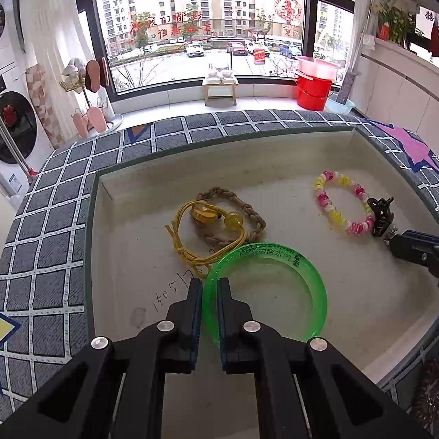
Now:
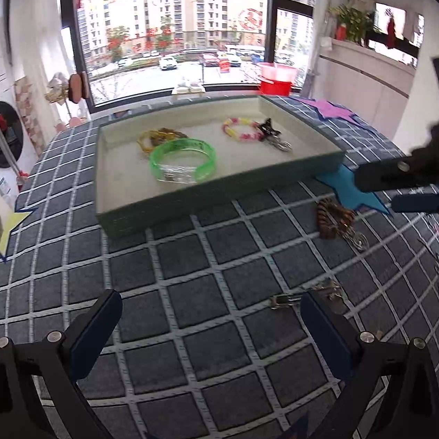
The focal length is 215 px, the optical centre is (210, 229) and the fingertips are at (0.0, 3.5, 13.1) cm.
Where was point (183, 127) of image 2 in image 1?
[248, 184]
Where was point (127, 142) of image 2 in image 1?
[151, 209]
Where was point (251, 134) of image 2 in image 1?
[364, 223]
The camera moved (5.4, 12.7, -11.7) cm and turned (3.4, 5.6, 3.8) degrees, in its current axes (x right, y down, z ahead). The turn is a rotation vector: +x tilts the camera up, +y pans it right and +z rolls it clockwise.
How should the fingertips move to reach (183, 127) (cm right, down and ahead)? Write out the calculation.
In image 1: (248, 184)
Lens distortion: too large to triangulate
Depth ≈ 30.4 cm
Right of the camera ≈ -4.2 cm
Down from the camera ≈ -15.8 cm
From the fingertips = (right, down, depth) - fingertips = (-4.2, -15.8, 30.4) - (0.0, 3.5, 13.1) = (-4.2, -19.3, 17.3) cm
Between the fingers? no
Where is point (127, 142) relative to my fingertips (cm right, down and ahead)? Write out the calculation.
In image 1: (151, 209)
Lens distortion: too large to triangulate
Depth ≈ 28.3 cm
Right of the camera ≈ -12.3 cm
Down from the camera ≈ -12.9 cm
From the fingertips = (right, down, depth) - fingertips = (-12.3, -12.9, 28.3) - (0.0, 3.5, 13.1) = (-12.3, -16.4, 15.2) cm
Between the fingers? no
